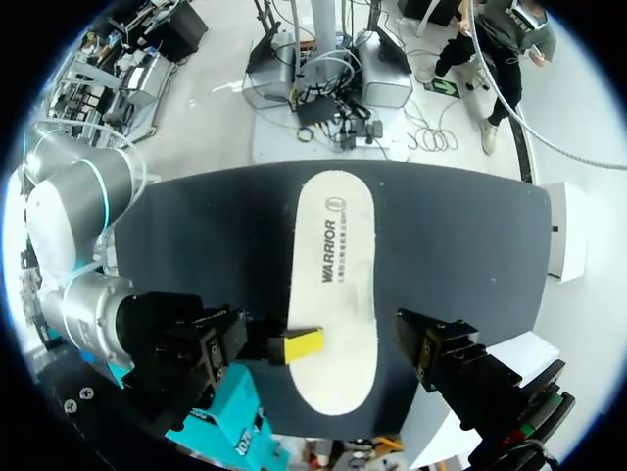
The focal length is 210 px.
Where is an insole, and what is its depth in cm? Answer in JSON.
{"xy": [331, 298], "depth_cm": 16.7}
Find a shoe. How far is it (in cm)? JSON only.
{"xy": [425, 78], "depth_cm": 90.7}
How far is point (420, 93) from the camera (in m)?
0.934
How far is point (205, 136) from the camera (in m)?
1.061
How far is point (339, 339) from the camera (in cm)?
16.8
